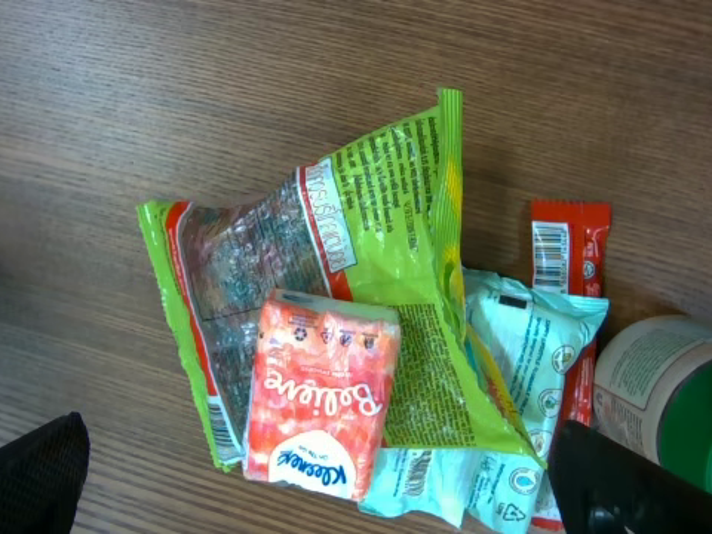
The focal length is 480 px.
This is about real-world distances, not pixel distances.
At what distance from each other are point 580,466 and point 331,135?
0.592 feet

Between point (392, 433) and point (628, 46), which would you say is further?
point (628, 46)

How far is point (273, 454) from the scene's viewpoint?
0.600 feet

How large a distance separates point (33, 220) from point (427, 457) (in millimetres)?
232

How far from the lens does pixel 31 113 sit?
0.236 meters

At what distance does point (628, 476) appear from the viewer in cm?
7.5

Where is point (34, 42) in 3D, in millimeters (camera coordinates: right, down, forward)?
(-165, -115, 232)

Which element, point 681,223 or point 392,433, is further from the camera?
point 681,223

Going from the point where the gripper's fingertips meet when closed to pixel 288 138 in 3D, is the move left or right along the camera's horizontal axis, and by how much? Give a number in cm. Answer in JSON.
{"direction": "left", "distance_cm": 2.5}

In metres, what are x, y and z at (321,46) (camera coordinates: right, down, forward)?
(-0.017, -0.105, 0.227)

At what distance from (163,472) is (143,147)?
17.1cm

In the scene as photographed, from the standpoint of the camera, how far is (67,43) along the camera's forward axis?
23.2 cm

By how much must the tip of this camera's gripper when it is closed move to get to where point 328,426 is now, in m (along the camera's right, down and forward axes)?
(-0.003, 0.025, 0.084)

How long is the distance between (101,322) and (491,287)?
196 millimetres

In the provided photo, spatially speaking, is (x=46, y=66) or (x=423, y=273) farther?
(x=46, y=66)

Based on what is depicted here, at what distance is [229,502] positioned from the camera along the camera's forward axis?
0.820 feet

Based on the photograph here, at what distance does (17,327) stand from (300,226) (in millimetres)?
177

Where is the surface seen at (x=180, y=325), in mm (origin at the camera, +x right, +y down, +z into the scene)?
(-86, 29, 229)

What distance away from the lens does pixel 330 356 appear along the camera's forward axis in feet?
0.574

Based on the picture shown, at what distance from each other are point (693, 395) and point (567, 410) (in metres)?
0.063

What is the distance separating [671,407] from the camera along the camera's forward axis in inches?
6.76

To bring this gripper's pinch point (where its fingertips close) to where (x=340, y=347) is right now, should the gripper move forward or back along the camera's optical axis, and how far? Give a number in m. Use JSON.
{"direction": "forward", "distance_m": 0.080}

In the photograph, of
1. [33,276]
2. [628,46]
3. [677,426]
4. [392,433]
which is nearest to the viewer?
[677,426]

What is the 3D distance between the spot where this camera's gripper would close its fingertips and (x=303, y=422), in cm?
8.9

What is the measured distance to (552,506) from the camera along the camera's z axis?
0.224 metres

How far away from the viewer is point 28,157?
0.238 m

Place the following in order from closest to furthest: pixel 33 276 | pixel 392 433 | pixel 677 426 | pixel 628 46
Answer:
pixel 677 426 < pixel 392 433 < pixel 628 46 < pixel 33 276
